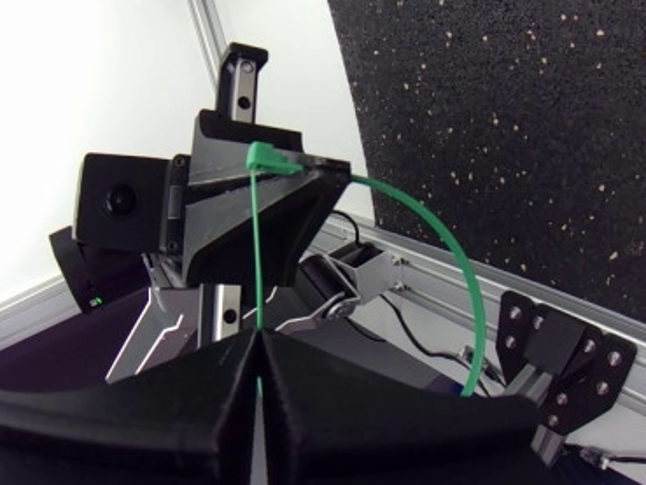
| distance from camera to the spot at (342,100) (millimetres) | 515 |
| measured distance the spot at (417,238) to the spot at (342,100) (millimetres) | 208 |
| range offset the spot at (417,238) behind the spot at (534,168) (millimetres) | 179 |
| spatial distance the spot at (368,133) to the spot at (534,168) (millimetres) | 226 |
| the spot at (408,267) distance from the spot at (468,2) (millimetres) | 318 |
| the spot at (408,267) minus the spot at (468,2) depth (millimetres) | 208 |
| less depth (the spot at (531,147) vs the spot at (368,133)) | spot at (531,147) |
